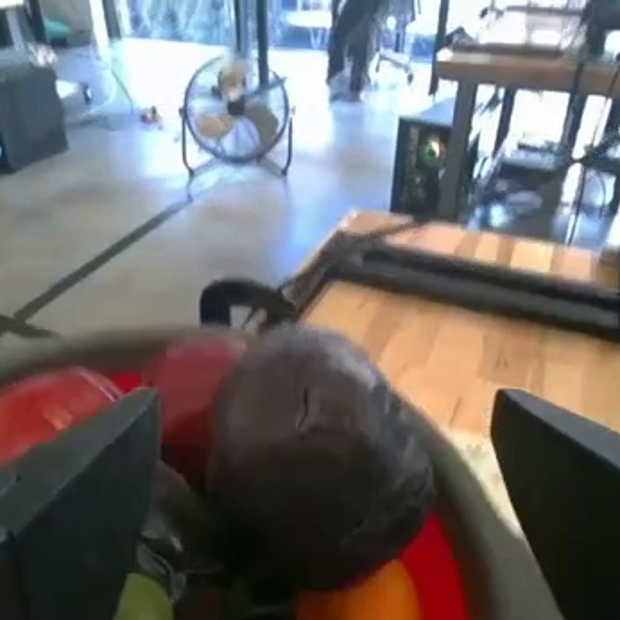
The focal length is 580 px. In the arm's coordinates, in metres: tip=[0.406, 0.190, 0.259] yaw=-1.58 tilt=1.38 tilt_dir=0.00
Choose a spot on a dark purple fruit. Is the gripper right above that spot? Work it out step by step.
Dark purple fruit: pixel (318, 456)
Going straight down, the gripper lands at: (337, 517)
Offset right in the image ≈ -0.004 m
Offset up in the image ≈ 0.008 m
Image right, in the arm's axes = (cos(yaw), sin(yaw)) = (cos(-1.58), sin(-1.58)) = (-0.009, -1.000)
Image up, in the arm's axes = (-sin(yaw), cos(yaw)) = (1.000, -0.009)
Move = offset right × image right + offset up × image up = -0.004 × (-0.009, -1.000) + 0.008 × (1.000, -0.009) = (0.008, 0.004) m
New position = tip + move = (0.406, 0.190) + (0.008, 0.004) = (0.414, 0.194) m
Distance to move = √(0.008² + 0.004²) = 0.009 m
Lined up (within 0.02 m)? 0.009 < 0.02, so yes
